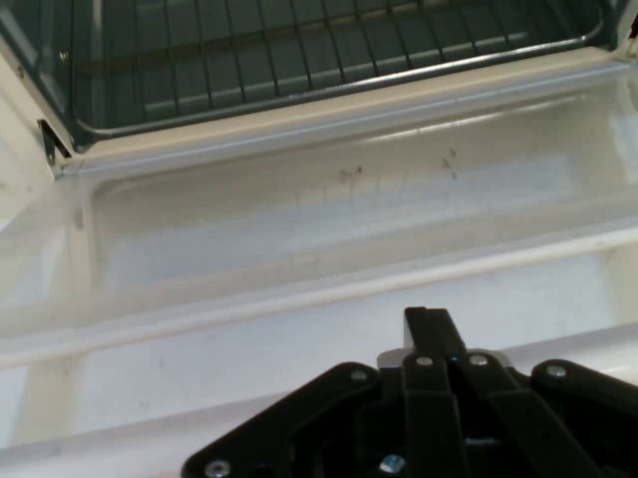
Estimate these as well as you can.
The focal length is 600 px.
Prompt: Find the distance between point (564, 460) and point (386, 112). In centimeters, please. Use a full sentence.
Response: The estimated distance from point (386, 112) to point (564, 460) is 33.8 centimeters.

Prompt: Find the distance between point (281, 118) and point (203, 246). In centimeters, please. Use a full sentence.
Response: The estimated distance from point (203, 246) to point (281, 118) is 10.6 centimeters.

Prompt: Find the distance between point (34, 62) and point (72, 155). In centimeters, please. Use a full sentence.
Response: The estimated distance from point (72, 155) to point (34, 62) is 6.9 centimeters.

